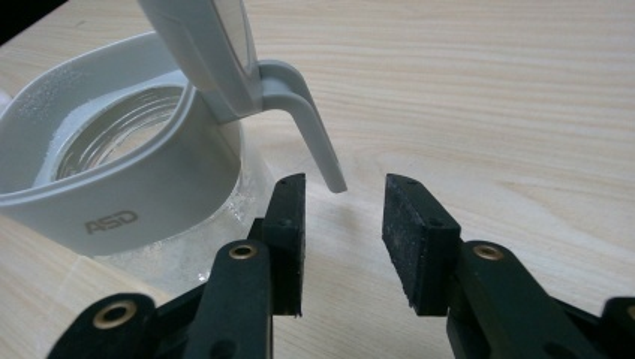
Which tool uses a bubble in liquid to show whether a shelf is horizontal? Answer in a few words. A spirit level
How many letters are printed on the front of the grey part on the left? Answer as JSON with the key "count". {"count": 3}
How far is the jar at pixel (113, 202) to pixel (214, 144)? 3.4 centimeters
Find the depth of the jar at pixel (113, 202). 9.1 centimeters
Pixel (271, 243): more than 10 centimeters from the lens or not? No
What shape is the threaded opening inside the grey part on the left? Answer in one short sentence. The opening is round.
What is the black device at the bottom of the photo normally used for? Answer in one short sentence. It is used for gripping and picking up objects.
